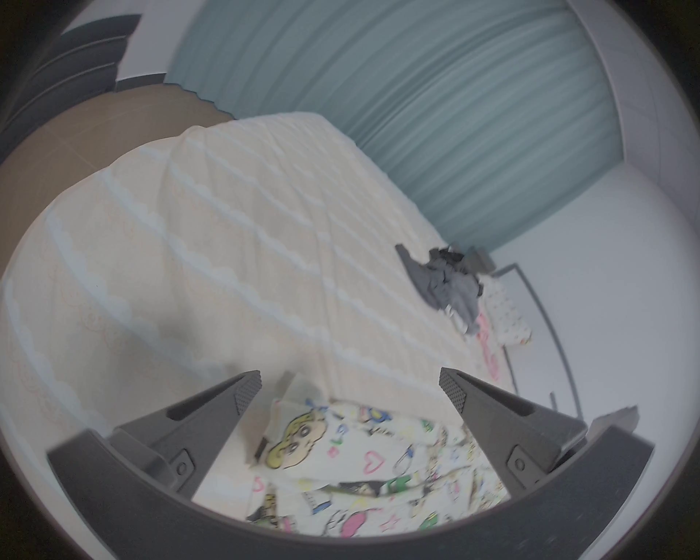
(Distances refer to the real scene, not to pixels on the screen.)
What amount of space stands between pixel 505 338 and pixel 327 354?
1477 mm

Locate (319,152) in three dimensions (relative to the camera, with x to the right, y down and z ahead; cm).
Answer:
(-8.6, -37.4, 48.6)

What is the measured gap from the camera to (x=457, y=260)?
25.90 inches

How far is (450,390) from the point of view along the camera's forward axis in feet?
0.264

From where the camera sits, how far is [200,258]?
0.478ft

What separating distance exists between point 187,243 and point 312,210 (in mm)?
208

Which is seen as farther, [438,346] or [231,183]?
[438,346]

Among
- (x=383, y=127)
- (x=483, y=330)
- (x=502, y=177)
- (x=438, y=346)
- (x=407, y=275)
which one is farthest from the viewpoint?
(x=502, y=177)

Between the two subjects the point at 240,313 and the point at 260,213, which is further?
the point at 260,213

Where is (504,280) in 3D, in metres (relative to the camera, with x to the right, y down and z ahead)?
(1.469, 0.003, 1.483)

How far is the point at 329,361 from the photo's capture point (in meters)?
0.191

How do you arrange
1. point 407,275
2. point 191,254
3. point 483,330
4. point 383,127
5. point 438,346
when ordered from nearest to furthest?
point 191,254 → point 438,346 → point 407,275 → point 483,330 → point 383,127

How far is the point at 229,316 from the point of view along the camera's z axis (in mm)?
144

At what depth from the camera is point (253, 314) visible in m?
0.160

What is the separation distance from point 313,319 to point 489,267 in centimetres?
203.8

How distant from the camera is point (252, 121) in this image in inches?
13.29

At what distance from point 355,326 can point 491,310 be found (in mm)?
1457

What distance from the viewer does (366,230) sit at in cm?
42.0

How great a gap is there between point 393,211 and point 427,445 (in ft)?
2.191

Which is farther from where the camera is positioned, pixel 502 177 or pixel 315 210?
pixel 502 177

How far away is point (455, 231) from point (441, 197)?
427mm

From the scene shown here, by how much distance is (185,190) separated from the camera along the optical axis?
15.7 centimetres

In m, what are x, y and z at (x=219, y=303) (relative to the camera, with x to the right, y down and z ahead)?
(-0.111, 0.020, 0.143)
